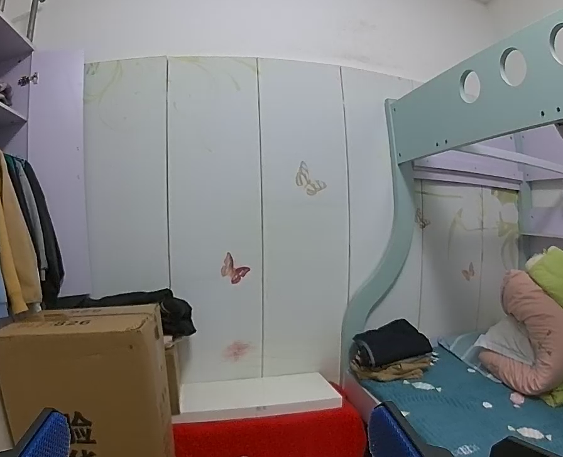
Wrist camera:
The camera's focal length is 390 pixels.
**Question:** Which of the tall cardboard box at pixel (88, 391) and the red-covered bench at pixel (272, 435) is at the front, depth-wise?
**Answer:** the tall cardboard box

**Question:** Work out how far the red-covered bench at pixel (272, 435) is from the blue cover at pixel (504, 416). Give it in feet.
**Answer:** 2.9 feet

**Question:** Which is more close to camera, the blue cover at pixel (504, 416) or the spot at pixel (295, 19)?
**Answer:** the blue cover at pixel (504, 416)

